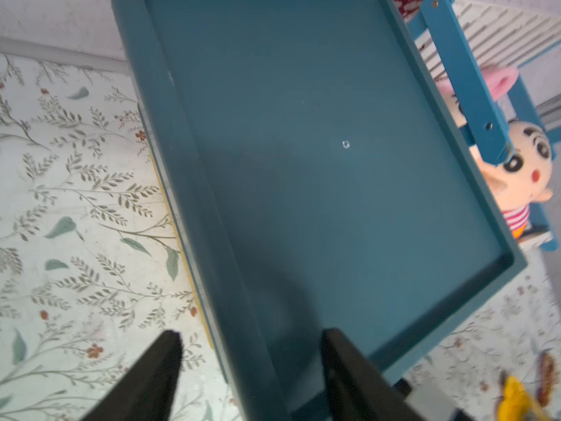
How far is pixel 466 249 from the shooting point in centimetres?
15.1

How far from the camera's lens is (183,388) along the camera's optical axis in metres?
0.259

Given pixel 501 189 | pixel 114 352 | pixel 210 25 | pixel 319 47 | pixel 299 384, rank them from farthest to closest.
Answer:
pixel 501 189
pixel 114 352
pixel 319 47
pixel 210 25
pixel 299 384

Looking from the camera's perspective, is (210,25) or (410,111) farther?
(410,111)

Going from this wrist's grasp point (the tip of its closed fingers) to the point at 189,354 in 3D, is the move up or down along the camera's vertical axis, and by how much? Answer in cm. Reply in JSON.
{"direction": "down", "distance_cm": 10.9}

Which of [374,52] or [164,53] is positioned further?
[374,52]

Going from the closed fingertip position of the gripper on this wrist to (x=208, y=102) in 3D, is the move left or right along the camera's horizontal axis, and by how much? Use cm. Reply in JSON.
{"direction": "left", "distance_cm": 2.4}

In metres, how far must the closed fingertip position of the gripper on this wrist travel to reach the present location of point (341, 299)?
0.042

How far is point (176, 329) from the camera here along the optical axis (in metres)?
0.269

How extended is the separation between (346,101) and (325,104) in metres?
0.016

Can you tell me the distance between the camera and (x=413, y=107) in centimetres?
16.4

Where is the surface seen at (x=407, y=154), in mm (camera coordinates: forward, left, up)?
(151, -76, 32)

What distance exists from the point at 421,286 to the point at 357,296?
0.135 feet

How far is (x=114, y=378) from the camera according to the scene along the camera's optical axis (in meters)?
0.235

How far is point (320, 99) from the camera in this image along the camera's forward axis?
0.134 meters

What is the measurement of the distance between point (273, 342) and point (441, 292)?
3.84 inches

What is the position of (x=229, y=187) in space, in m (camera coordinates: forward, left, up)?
(0.101, 0.023, 0.009)

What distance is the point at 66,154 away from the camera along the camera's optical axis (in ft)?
0.853

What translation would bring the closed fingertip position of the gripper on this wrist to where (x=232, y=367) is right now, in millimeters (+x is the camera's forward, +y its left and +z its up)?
(-11, 8, -3)

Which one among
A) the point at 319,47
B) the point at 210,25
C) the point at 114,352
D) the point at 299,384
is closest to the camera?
the point at 299,384

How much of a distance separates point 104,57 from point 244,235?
374mm

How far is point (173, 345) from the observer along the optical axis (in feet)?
0.271

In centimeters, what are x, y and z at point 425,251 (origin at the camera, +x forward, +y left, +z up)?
(13.8, -7.8, -2.1)

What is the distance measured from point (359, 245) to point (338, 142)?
0.171 feet

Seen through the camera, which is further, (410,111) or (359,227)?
(410,111)

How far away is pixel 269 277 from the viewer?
0.100 m

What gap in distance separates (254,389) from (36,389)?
282mm
